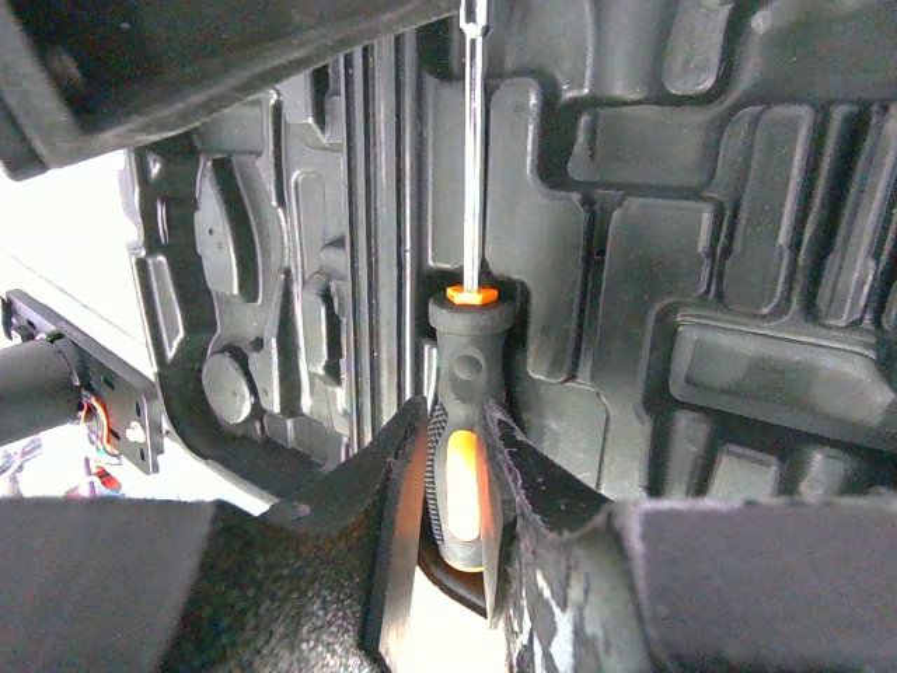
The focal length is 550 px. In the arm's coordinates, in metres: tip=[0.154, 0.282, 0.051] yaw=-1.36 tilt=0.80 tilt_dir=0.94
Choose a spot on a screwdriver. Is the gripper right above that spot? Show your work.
Screwdriver: at (471, 321)
Going straight down, the gripper lands at: (476, 395)
Gap right in the picture ≈ 0.000 m
Gap up in the picture ≈ 0.023 m
Picture right, in the arm's axes = (cos(yaw), sin(yaw)) = (cos(-1.36), sin(-1.36)) = (0.209, -0.978)
Picture up, in the arm's axes = (-sin(yaw), cos(yaw)) = (0.978, 0.209)
Move = gap right × picture right + gap up × picture up = 0.000 × (0.209, -0.978) + 0.023 × (0.978, 0.209) = (0.022, 0.005) m
New position = tip + move = (0.154, 0.282) + (0.022, 0.005) = (0.176, 0.287) m
Length of the move = √(0.022² + 0.005²) = 0.023 m
Lined up (within 0.02 m)? 0.023 ≥ 0.02, so no
